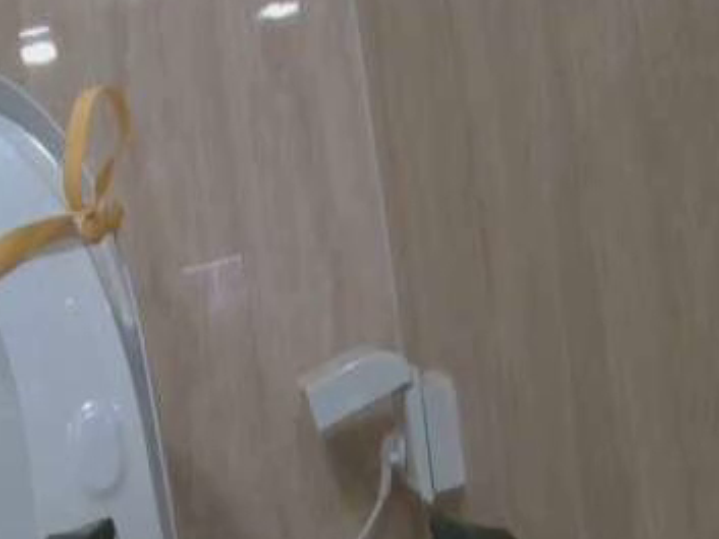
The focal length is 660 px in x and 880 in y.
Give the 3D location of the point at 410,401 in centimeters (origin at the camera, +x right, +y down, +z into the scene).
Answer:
(5.1, 10.3, 69.5)

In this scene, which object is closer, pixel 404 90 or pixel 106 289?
pixel 106 289

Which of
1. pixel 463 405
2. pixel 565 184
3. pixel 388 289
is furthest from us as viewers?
pixel 388 289

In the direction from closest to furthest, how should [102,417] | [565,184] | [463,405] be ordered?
[102,417], [565,184], [463,405]

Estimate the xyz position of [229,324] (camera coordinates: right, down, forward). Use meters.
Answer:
(-0.156, 0.048, 0.773)

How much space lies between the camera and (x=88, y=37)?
781mm

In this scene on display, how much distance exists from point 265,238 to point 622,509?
463 mm

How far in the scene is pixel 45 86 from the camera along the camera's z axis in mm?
762

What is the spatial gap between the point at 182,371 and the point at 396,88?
34.6 centimetres

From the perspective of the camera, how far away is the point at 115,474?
38.2cm

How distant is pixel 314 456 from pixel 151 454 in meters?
0.392

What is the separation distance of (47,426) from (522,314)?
0.372 m

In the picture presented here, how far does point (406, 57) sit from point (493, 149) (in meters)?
0.190

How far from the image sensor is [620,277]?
17.35 inches

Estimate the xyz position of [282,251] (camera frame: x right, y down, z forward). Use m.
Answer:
(-0.094, -0.017, 0.794)

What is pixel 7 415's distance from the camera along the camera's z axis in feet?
1.583

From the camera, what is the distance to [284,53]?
0.825 meters

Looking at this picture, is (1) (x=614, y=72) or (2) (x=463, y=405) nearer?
(1) (x=614, y=72)

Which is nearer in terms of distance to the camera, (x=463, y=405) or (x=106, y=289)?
(x=106, y=289)

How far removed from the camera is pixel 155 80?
792 mm

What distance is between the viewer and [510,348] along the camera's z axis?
58.9cm

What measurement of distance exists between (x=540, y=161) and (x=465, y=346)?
0.643ft

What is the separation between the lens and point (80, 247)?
436mm
